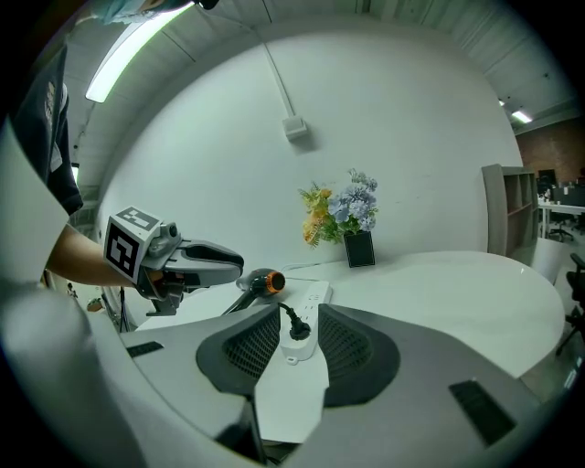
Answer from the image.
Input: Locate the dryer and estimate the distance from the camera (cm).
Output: x=260, y=283, 37.4 cm
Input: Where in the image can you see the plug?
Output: x=294, y=322
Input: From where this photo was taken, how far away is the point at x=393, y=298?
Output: 25.5 cm
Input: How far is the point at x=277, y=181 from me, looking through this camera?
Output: 57.4 cm
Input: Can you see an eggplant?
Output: No
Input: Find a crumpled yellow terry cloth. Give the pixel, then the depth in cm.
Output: I can't spot any crumpled yellow terry cloth.
